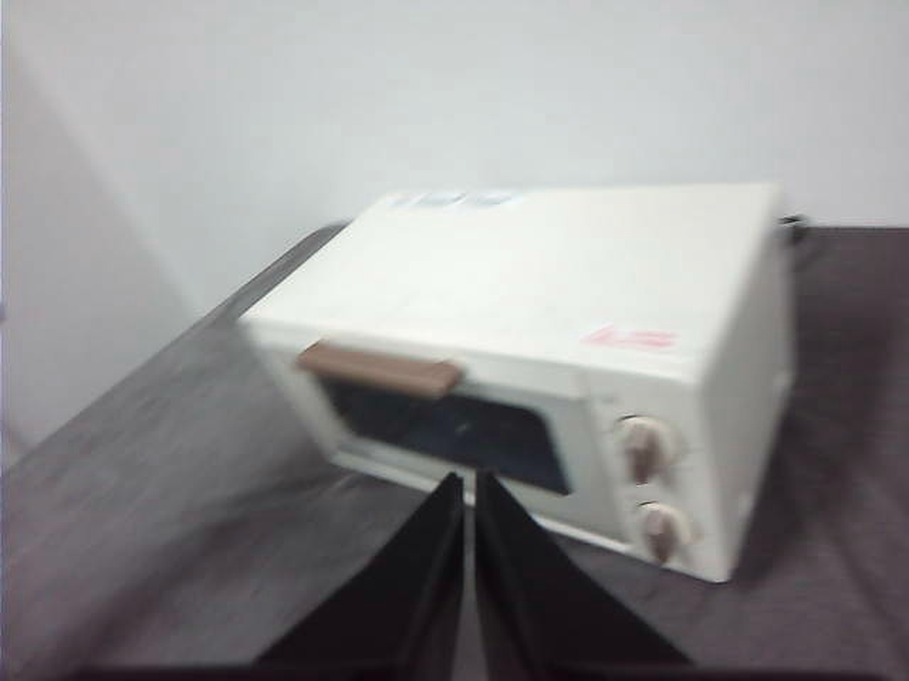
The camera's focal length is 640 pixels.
Input: what's the forward distance to the beige bar handle from the fingertips along the approach axis
Output: Approx. 261 millimeters
Input: How far is the beige bar handle displaced sideways from the gripper fingers?
Output: Left by 32 millimeters
